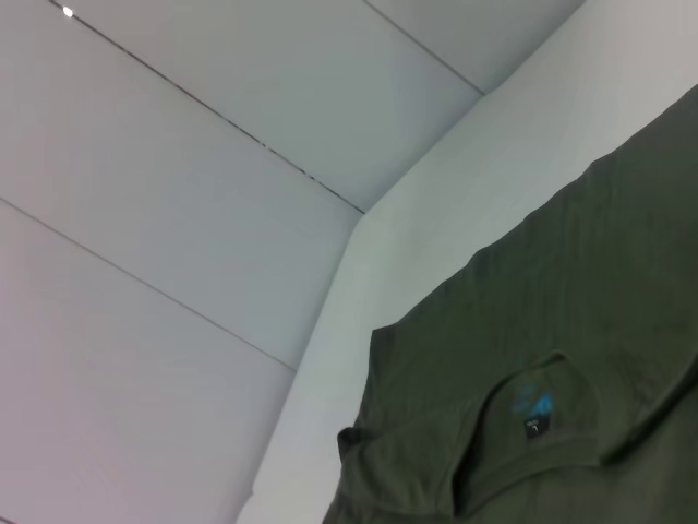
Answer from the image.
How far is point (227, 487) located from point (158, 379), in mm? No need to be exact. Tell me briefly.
I get 191 mm.

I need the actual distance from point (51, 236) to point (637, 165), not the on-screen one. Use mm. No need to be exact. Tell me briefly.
That's roughly 835 mm.

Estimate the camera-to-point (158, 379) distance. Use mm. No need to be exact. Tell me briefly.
I'd estimate 1004 mm.

